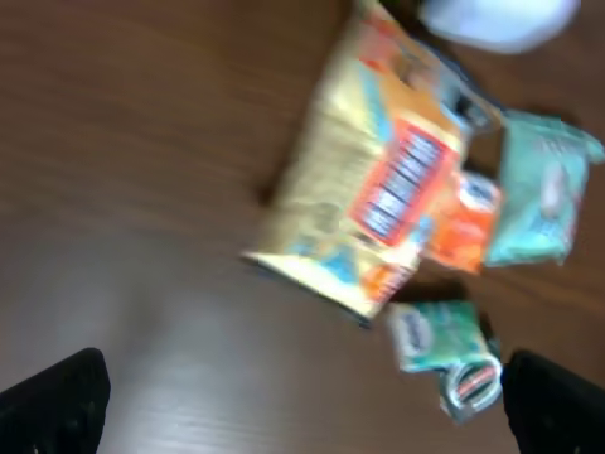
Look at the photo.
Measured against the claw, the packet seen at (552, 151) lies right.
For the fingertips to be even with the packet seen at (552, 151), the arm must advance 10in.
